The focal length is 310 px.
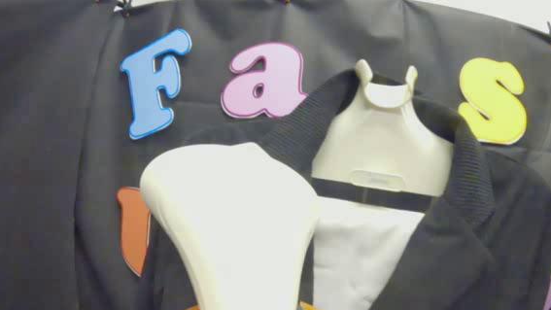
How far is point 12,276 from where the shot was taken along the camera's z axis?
52.0 cm

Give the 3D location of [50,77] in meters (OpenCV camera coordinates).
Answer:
(-0.594, -0.259, 0.654)

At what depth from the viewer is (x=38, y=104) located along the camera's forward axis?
2.061 feet

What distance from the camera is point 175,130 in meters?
0.78

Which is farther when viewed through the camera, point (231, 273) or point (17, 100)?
point (17, 100)

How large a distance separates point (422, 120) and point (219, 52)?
67.0cm

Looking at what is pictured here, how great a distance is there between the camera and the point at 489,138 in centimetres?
59.2

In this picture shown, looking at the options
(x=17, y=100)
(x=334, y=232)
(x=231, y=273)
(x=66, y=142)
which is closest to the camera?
(x=231, y=273)

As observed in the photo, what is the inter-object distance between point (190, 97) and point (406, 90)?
635 millimetres

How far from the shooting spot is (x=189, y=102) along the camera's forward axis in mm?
786

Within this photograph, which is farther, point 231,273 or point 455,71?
point 455,71

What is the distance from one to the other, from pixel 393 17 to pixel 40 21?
0.94 meters

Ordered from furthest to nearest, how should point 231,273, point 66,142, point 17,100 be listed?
point 66,142 > point 17,100 > point 231,273

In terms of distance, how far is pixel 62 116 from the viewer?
0.70 meters

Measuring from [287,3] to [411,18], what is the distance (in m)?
0.35

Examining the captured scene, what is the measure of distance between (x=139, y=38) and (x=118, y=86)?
189mm

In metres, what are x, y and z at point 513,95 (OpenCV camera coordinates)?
(0.581, -0.183, 0.581)

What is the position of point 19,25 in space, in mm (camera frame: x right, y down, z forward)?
(-645, -414, 529)

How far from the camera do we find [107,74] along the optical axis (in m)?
0.82

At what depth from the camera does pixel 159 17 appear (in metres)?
0.85

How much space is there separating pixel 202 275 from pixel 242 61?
2.401 ft

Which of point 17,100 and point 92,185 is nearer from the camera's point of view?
point 17,100

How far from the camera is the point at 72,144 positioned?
737 mm
